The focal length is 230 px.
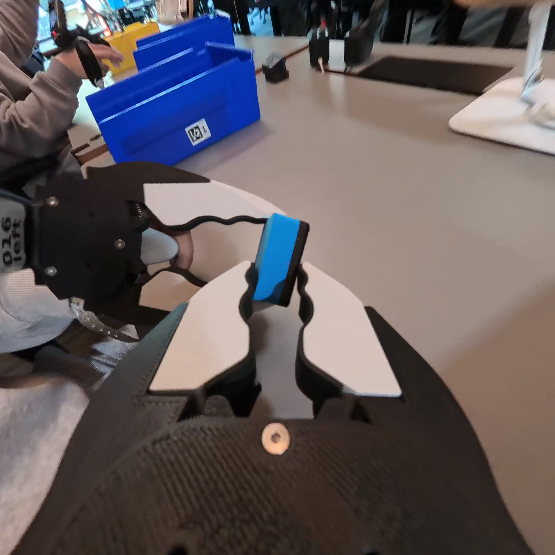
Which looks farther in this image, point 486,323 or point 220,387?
point 486,323

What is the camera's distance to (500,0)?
0.227m

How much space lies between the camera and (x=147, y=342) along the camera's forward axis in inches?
3.02

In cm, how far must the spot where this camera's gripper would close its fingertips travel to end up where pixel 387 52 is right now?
68.4

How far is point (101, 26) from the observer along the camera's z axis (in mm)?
2378

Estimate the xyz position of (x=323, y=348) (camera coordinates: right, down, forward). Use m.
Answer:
(0.015, 0.023, 0.077)

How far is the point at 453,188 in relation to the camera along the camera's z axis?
267 mm

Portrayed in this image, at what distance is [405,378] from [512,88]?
0.519 meters

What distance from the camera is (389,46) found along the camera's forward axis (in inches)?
21.81

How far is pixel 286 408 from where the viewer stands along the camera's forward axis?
0.178 m

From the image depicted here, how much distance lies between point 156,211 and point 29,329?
227mm

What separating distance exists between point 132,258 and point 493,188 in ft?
1.169

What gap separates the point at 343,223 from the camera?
0.272 metres

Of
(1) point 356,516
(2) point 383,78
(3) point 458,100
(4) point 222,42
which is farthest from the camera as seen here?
(4) point 222,42

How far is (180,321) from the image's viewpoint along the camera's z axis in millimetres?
86

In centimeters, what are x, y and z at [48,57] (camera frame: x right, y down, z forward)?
(-107.0, -102.8, 109.0)

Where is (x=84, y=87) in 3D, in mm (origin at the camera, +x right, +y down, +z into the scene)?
(-747, -736, 900)

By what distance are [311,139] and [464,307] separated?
34.0 cm

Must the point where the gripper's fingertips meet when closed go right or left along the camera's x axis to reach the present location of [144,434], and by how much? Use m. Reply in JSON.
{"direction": "left", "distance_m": 0.031}

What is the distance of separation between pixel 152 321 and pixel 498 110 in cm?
49.7

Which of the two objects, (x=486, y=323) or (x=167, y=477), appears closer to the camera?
(x=167, y=477)

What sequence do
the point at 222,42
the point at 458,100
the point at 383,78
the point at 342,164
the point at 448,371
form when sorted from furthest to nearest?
the point at 222,42, the point at 383,78, the point at 458,100, the point at 342,164, the point at 448,371

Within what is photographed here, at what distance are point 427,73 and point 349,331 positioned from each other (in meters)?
0.590

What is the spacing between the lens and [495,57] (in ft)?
1.369

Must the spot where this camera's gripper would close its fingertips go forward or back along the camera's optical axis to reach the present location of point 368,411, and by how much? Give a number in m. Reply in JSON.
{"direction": "back", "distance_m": 0.086}

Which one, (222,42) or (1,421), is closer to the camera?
(1,421)

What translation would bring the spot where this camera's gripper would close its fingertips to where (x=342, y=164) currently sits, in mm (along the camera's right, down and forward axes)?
(94, -155, 189)
